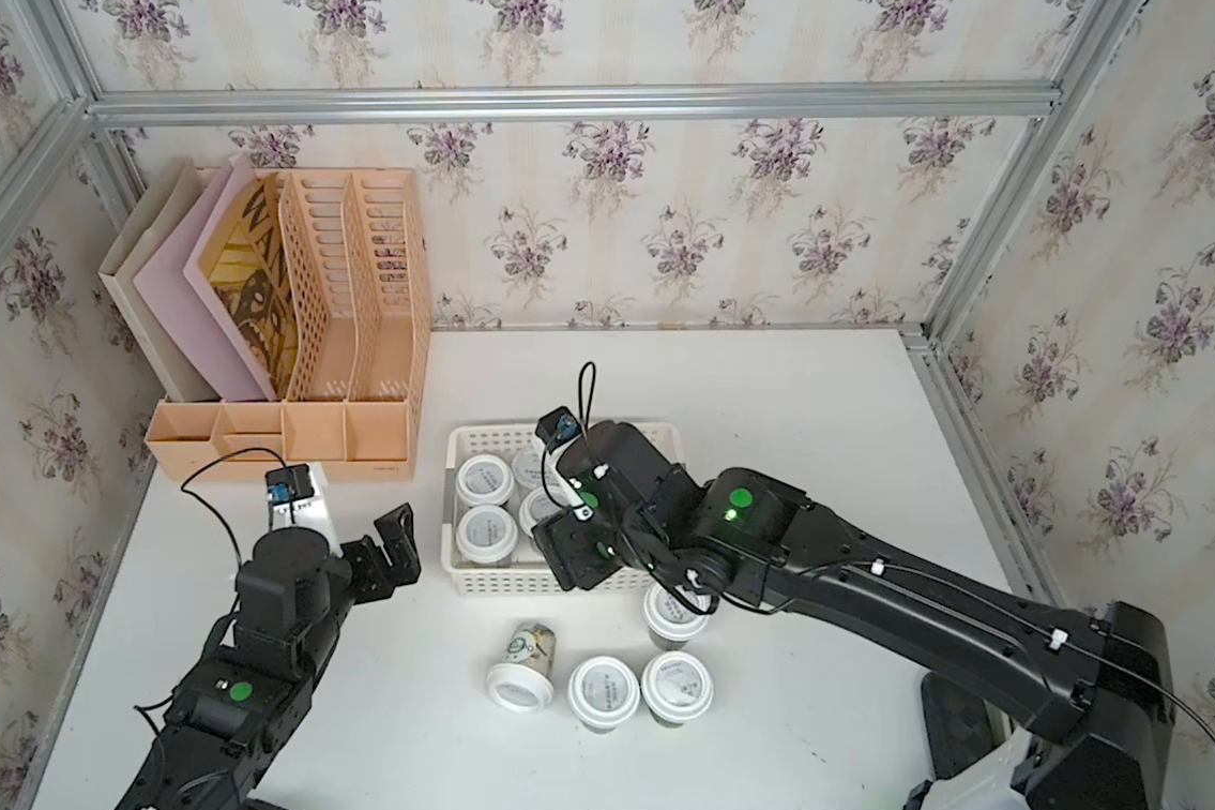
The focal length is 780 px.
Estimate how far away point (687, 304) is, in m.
1.247
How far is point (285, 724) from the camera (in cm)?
57.0
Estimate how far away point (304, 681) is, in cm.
58.8
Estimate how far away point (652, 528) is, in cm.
55.0
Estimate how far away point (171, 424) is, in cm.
104.2
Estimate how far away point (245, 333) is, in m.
0.976
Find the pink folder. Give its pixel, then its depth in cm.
(200, 328), 93.6 cm
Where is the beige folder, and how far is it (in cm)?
(171, 363), 96.3 cm
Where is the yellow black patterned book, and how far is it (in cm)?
(266, 325), 103.3 cm
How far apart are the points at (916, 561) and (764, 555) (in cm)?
9.2
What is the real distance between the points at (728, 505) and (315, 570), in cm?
30.8
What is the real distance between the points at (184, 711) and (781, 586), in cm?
41.8
